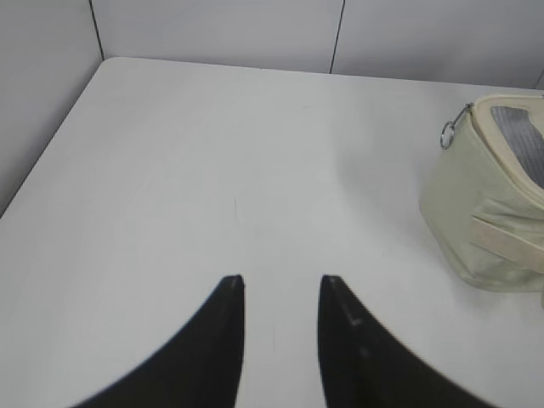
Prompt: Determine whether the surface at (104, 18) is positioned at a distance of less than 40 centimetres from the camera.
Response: Nope.

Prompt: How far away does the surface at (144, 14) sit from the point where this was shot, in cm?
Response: 57.6

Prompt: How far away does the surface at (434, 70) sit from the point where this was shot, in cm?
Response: 64.7

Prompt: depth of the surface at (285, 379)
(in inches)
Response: 12.1

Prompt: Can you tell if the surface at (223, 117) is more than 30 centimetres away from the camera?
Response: Yep.

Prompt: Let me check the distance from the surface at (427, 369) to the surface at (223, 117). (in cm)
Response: 47.8

